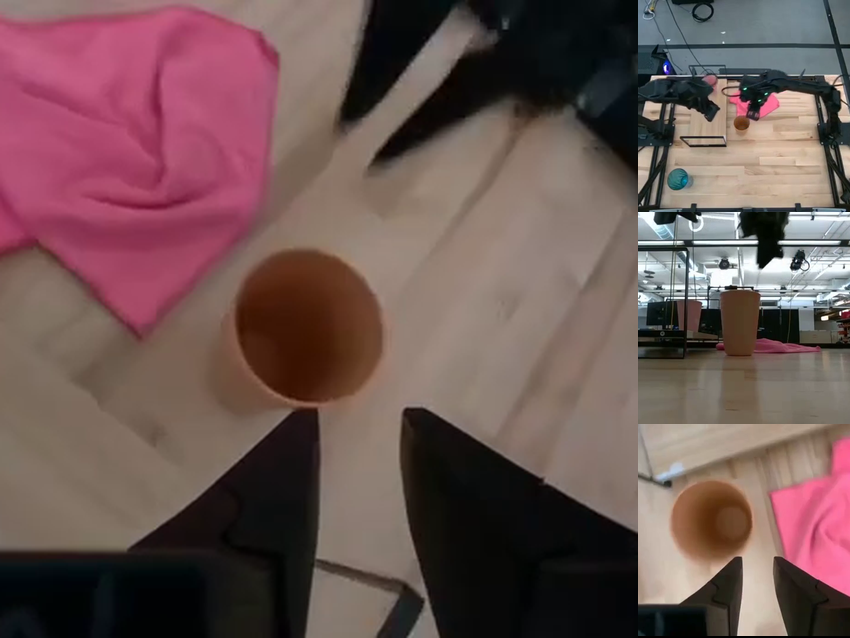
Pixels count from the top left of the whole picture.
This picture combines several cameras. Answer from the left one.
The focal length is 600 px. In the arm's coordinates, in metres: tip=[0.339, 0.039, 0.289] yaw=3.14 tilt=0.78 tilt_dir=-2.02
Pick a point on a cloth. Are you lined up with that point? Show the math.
Cloth: pixel (91, 137)
Where the gripper would land if it went straight down: (141, 514)
Gap right in the image ≈ -0.058 m
Gap up in the image ≈ 0.243 m
Image right, in the arm's axes = (cos(yaw), sin(yaw)) = (cos(3.14), sin(3.14)) = (-1.000, 0.002)
Image up, in the arm's axes = (-sin(yaw), cos(yaw)) = (-0.002, -1.000)
Move = gap right × image right + gap up × image up = -0.058 × (-1.000, 0.002) + 0.243 × (-0.002, -1.000) = (0.058, -0.243) m
Target = tip + move = (0.339, 0.039) + (0.058, -0.243) = (0.397, -0.204) m
Distance to move = √(0.058² + (-0.243)²) = 0.250 m
Lined up (within 0.02 m)? 0.250 ≥ 0.02, so no
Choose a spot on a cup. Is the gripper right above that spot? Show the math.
Cup: pixel (304, 330)
Where the gripper would land if it went straight down: (141, 514)
Gap right in the image ≈ 0.091 m
Gap up in the image ≈ 0.118 m
Image right, in the arm's axes = (cos(yaw), sin(yaw)) = (cos(3.14), sin(3.14)) = (-1.000, 0.002)
Image up, in the arm's axes = (-sin(yaw), cos(yaw)) = (-0.002, -1.000)
Move = gap right × image right + gap up × image up = 0.091 × (-1.000, 0.002) + 0.118 × (-0.002, -1.000) = (-0.091, -0.118) m
Target = tip + move = (0.339, 0.039) + (-0.091, -0.118) = (0.248, -0.079) m
Distance to move = √((-0.091)² + (-0.118)²) = 0.149 m
Lined up (within 0.02 m)? 0.149 ≥ 0.02, so no
